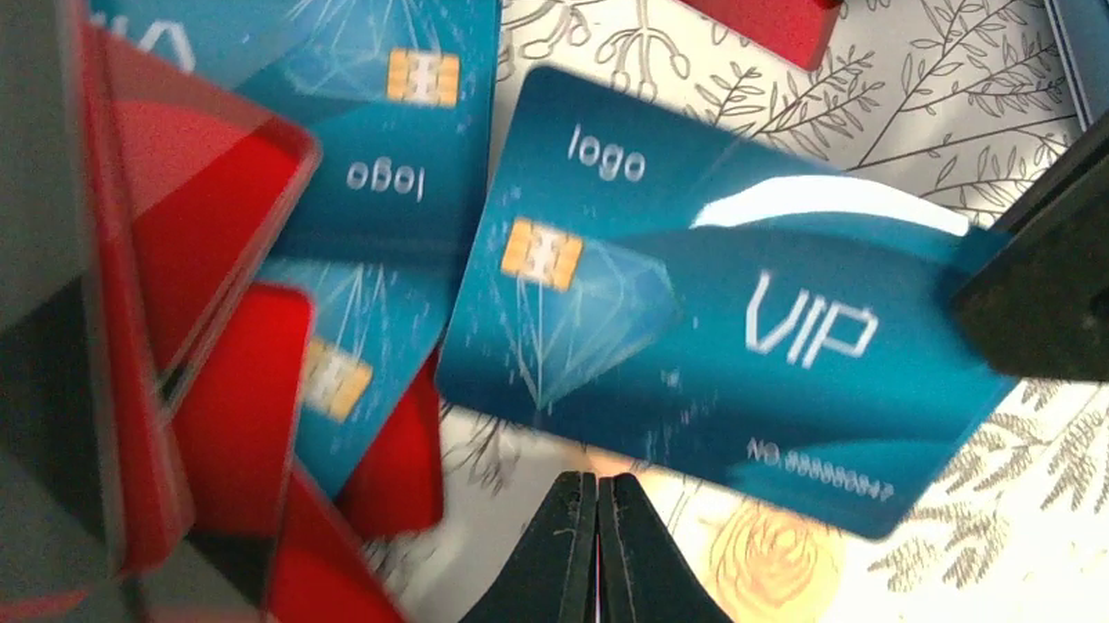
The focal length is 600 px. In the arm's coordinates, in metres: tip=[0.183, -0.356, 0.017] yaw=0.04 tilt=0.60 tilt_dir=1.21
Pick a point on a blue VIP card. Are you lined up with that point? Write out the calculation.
Blue VIP card: pixel (701, 325)
Going straight down, the gripper lands at: (595, 500)
Offset right in the image ≈ 0.015 m
Offset up in the image ≈ 0.028 m
Image right, in the arm's axes = (cos(yaw), sin(yaw)) = (cos(0.04), sin(0.04)) = (0.999, 0.040)
Image up, in the arm's axes = (-sin(yaw), cos(yaw)) = (-0.040, 0.999)
Move = offset right * image right + offset up * image up = 0.015 * (0.999, 0.040) + 0.028 * (-0.040, 0.999) = (0.014, 0.029) m
New position = tip + move = (0.183, -0.356) + (0.014, 0.029) = (0.197, -0.327) m
Distance to move = sqrt(0.014^2 + 0.029^2) = 0.032 m
Lined up (within 0.02 m)? 0.032 >= 0.02, so no
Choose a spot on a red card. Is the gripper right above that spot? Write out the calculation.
Red card: pixel (217, 159)
Going straight down, the gripper lands at: (595, 500)
Offset right in the image ≈ -0.056 m
Offset up in the image ≈ 0.052 m
Image right, in the arm's axes = (cos(yaw), sin(yaw)) = (cos(0.04), sin(0.04)) = (0.999, 0.040)
Image up, in the arm's axes = (-sin(yaw), cos(yaw)) = (-0.040, 0.999)
Move = offset right * image right + offset up * image up = -0.056 * (0.999, 0.040) + 0.052 * (-0.040, 0.999) = (-0.058, 0.050) m
New position = tip + move = (0.183, -0.356) + (-0.058, 0.050) = (0.125, -0.306) m
Distance to move = sqrt((-0.058)^2 + 0.050^2) = 0.077 m
Lined up (within 0.02 m)? 0.077 >= 0.02, so no
